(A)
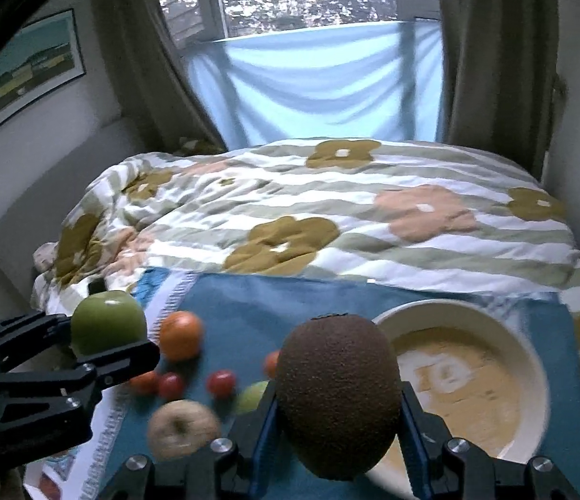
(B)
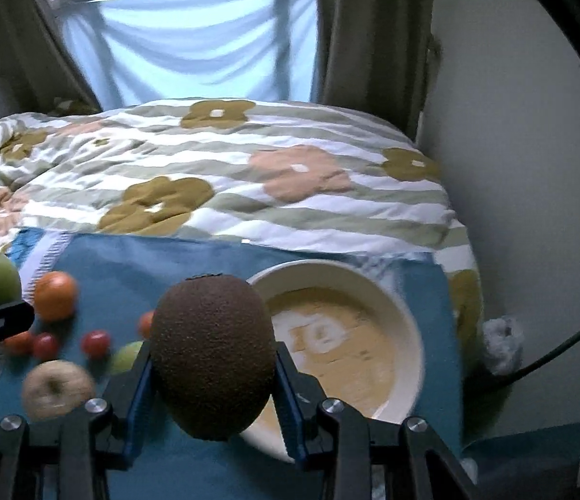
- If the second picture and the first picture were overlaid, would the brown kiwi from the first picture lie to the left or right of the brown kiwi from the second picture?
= right
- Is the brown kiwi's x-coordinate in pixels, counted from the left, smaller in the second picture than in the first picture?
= yes
